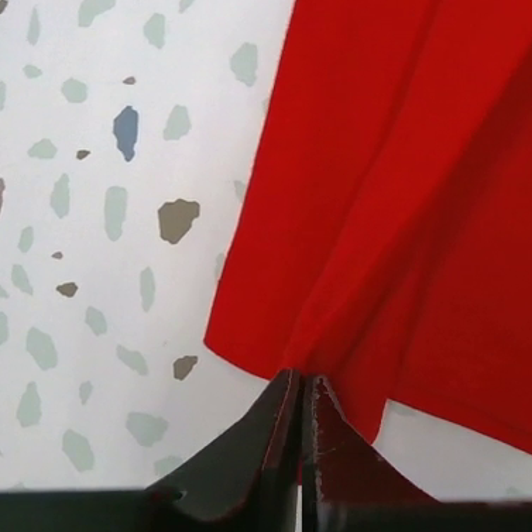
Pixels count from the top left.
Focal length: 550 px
[INFO] L/R of the red cloth located at (508, 230) w.r.t. gripper: Right.
[INFO] tool tip to the red cloth located at (508, 230) along axis: 4.4 cm.
